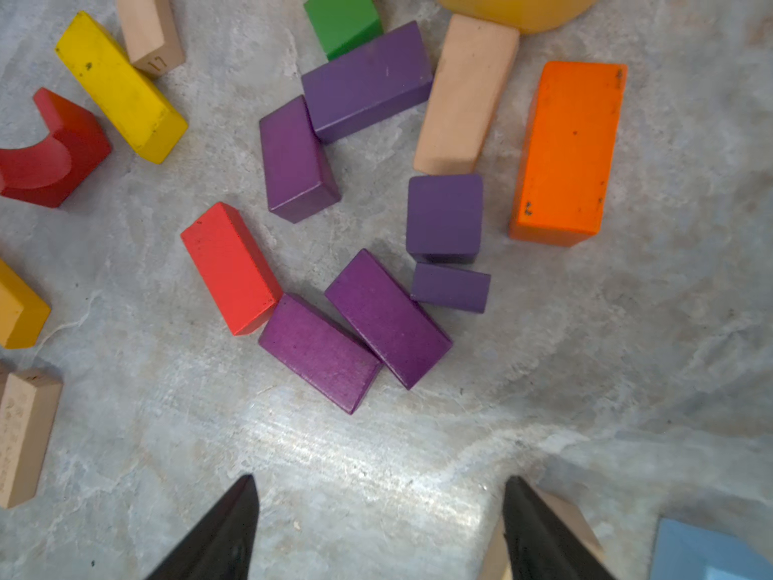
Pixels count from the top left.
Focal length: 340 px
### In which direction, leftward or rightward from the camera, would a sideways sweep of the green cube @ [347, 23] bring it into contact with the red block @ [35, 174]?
leftward

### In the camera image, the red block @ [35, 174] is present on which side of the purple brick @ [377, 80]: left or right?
left

